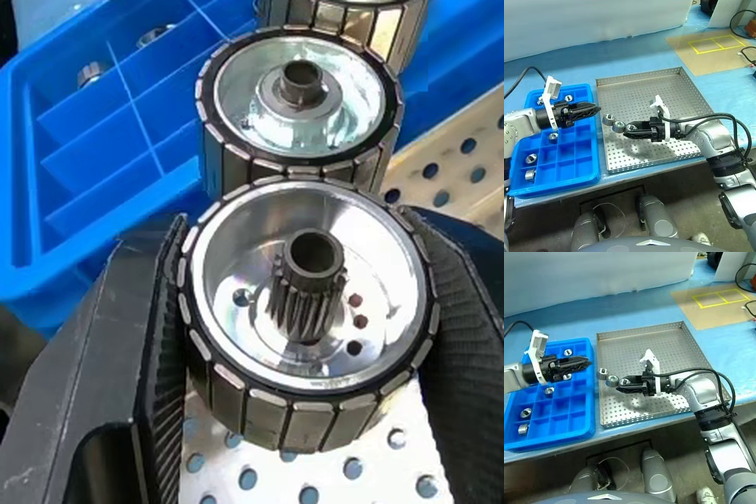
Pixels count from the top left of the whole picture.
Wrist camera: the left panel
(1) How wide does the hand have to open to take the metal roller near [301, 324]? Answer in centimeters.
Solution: 3.3
